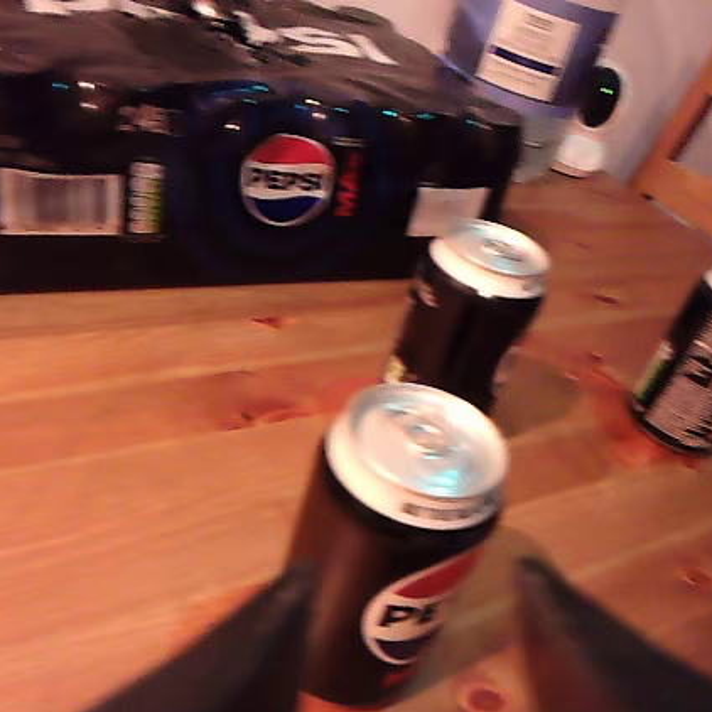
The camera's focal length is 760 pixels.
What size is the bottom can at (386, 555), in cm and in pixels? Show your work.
Physical size ≈ 12.1 cm
Edges: (342, 702), (436, 391)
Size in the image = sqrt((436 - 342)^2 + (702 - 391)^2) = 325 px
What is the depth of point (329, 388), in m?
0.44
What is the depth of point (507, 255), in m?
0.38
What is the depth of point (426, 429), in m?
0.25
